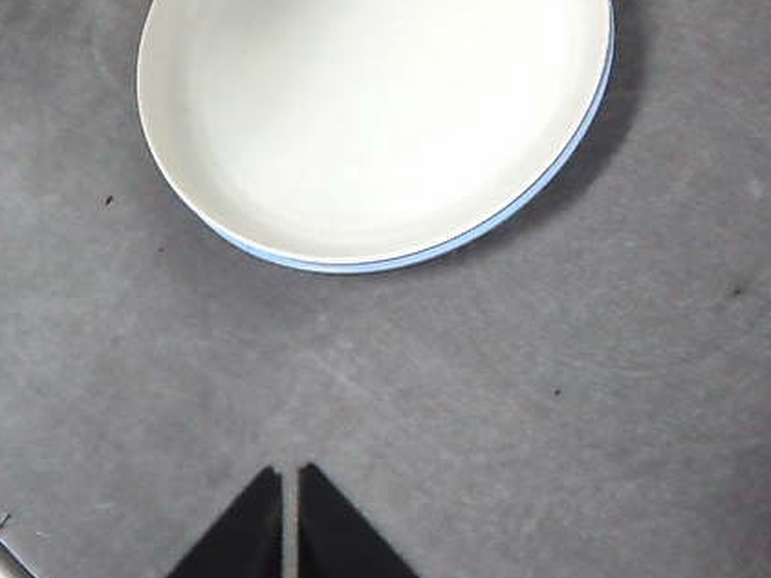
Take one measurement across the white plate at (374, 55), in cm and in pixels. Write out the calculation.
Physical size ≈ 20.4 cm
Edge pixels: (138, 65), (608, 65)
Apparent size = 608 - 138 = 470 px
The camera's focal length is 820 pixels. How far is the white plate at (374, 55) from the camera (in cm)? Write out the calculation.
Depth = focal length · physical size / apparent size = 820 · 20.4 / 470 = 35.6 cm
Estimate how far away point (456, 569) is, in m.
0.302
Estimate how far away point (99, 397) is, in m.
0.374
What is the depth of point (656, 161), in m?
0.328
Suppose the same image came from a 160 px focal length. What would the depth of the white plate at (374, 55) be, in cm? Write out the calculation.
Depth = focal length · physical size / apparent size = 160 · 20.4 / 470 = 6.9 cm
